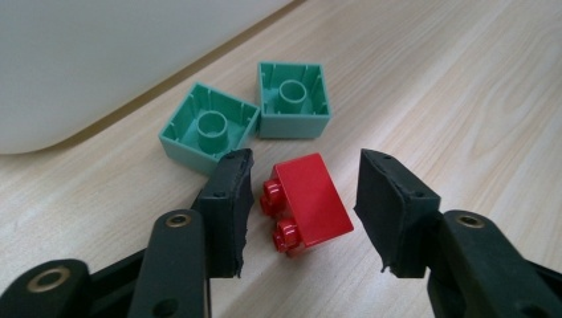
> Is it the surface at <218, 225> or the red brick at <305, 202> that's farther from the camera?
the red brick at <305, 202>
> Find the depth of the surface at <55, 187>.
0.121m
> What's the z-distance of the surface at <56, 70> from the camera?
0.095m
> Quick one: how much further out is the surface at <496, 45> than the surface at <146, 129>?
0.070m
> Say the depth of the surface at <440, 123>.
0.168m
> depth of the surface at <453, 225>
0.064m
> Could you work out the distance between the surface at <146, 129> and the red brick at <305, 202>?
0.087m
